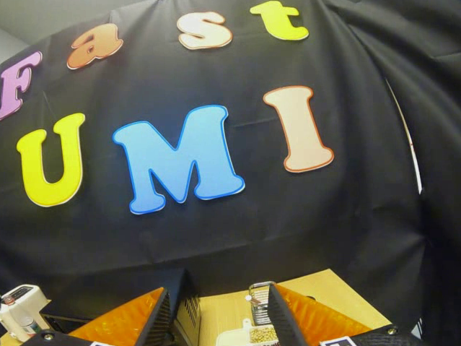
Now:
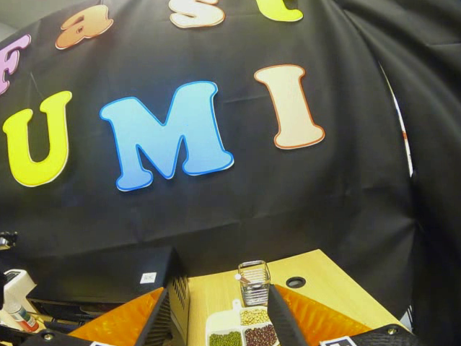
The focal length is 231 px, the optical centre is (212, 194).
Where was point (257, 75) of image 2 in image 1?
[266, 98]
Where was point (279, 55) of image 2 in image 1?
[287, 75]
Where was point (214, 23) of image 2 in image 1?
[222, 44]
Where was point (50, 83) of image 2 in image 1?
[62, 104]
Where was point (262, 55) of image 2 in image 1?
[270, 76]
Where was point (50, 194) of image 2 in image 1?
[64, 214]
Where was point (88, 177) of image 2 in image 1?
[102, 199]
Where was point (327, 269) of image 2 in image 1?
[336, 287]
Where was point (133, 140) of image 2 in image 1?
[146, 164]
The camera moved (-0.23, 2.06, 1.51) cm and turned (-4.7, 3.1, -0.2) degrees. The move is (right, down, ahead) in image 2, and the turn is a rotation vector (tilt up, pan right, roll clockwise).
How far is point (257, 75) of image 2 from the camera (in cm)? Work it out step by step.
In image 1: (266, 98)
Lens distortion: too large to triangulate
Depth by eye ≈ 58.9 cm
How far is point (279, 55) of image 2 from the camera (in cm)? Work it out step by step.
In image 1: (287, 75)
Lens distortion: too large to triangulate
Depth by eye ≈ 58.4 cm
